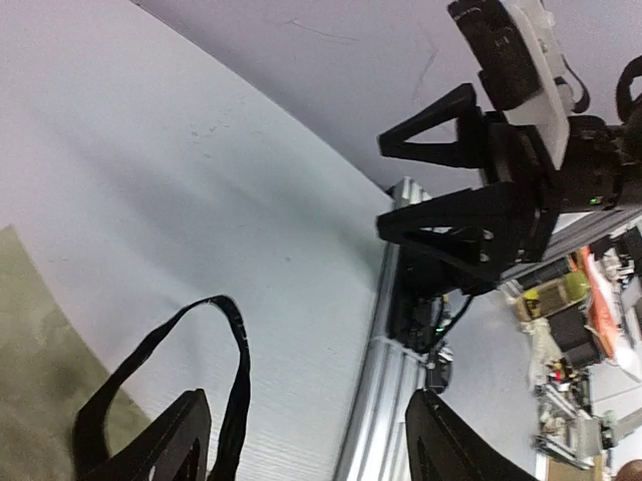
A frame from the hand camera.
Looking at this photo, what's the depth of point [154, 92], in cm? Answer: 36 centimeters.
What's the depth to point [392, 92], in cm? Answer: 46 centimeters.
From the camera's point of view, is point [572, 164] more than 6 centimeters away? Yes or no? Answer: Yes.
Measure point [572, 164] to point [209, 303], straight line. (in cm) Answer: 30 centimeters.
